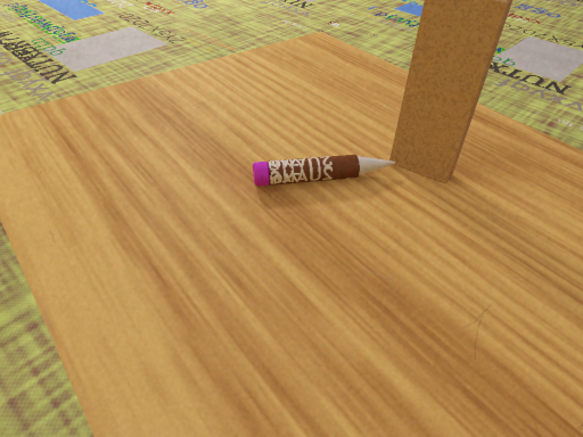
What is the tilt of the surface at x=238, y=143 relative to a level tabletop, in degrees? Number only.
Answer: 0
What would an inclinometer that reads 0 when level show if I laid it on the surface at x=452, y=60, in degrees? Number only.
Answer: 90
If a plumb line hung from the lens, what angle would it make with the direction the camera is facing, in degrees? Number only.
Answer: 48
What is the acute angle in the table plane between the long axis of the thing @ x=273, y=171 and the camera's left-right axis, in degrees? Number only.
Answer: 10
